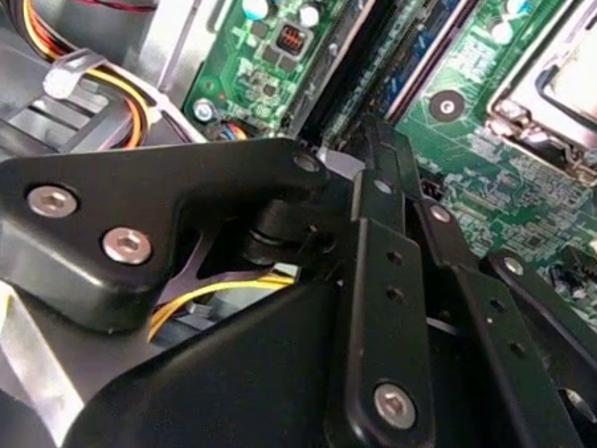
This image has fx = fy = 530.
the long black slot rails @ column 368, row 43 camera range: 16 centimeters.
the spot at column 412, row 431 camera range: 6 centimeters.
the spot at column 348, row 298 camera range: 8 centimeters.
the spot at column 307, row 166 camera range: 12 centimeters.
